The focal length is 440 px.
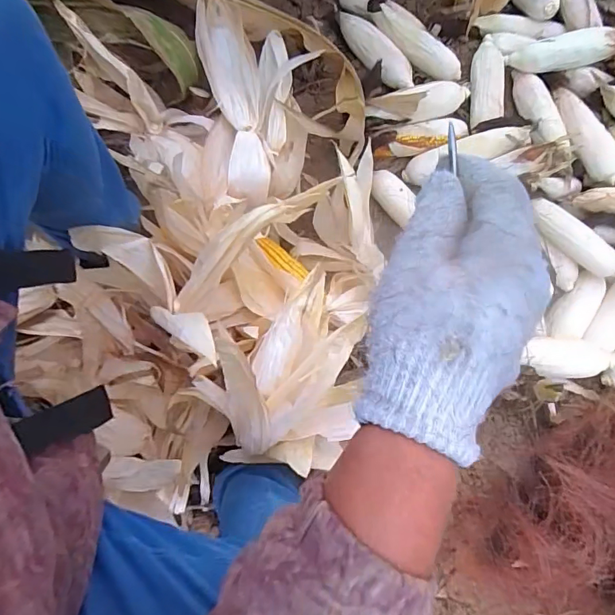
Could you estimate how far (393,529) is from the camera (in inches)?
7.57

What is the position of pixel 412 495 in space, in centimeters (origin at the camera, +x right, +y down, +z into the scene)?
(4.6, 7.8, 19.2)

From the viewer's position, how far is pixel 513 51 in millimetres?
729

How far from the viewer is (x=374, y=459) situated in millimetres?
198

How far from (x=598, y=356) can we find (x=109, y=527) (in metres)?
0.674

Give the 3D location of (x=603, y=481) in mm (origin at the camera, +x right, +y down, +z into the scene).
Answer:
(412, 238, 595)

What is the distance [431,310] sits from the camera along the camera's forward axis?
19.3 centimetres

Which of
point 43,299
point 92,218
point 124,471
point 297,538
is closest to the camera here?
point 297,538

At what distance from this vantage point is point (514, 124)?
0.691m

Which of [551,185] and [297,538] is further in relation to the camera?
[551,185]

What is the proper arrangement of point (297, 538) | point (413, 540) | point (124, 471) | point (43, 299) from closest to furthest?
point (413, 540), point (297, 538), point (124, 471), point (43, 299)

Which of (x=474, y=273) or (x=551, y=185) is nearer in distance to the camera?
(x=474, y=273)

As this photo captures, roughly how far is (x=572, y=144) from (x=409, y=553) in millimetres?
714

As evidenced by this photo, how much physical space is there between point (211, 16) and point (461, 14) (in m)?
0.469

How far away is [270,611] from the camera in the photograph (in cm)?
20.1

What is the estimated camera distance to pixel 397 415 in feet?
0.638

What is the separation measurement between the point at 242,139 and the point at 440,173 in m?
0.492

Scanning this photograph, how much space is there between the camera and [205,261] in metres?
0.536

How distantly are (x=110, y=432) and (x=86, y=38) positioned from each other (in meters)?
0.495

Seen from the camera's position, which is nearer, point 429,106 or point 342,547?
point 342,547

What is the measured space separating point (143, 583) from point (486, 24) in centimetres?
100.0

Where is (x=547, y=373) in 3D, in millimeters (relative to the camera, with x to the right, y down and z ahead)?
(370, 99, 650)

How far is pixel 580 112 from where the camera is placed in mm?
709
